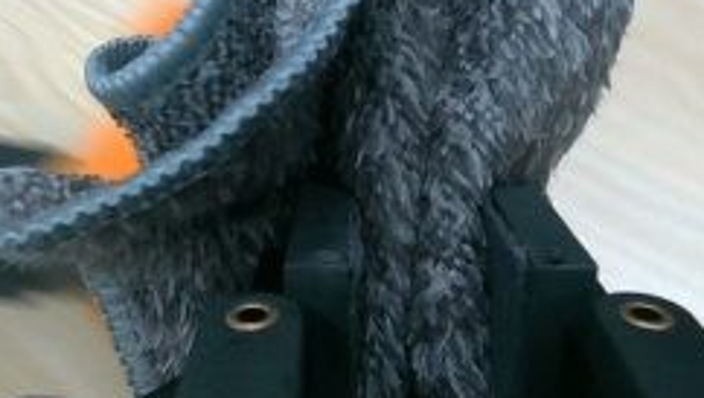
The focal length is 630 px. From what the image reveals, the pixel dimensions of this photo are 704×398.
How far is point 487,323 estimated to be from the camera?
0.284 feet

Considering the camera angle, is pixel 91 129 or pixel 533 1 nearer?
pixel 533 1

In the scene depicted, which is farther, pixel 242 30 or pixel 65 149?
pixel 65 149

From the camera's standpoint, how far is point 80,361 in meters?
0.238

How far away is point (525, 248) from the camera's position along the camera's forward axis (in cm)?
7.8

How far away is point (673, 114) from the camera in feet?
0.930

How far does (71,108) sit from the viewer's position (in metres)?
0.294

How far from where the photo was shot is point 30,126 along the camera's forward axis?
0.952ft

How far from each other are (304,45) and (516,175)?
0.121ft

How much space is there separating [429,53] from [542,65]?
1.6cm

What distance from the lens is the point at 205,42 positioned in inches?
3.37

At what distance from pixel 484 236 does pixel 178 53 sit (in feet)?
0.161

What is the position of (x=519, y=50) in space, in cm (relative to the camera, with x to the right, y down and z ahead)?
(2.4, -2.1, 9.0)

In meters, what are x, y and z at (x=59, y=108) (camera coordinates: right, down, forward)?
(-0.137, -0.043, 0.295)

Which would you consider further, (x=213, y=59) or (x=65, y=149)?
(x=65, y=149)

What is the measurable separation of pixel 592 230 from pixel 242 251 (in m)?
0.202

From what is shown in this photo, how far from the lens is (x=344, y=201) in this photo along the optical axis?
8.9 cm

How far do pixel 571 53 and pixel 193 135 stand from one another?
0.182ft

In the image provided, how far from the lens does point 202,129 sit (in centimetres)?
8.6

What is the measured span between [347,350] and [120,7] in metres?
0.300

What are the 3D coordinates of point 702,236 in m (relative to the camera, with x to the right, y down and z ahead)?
(0.143, 0.015, 0.256)
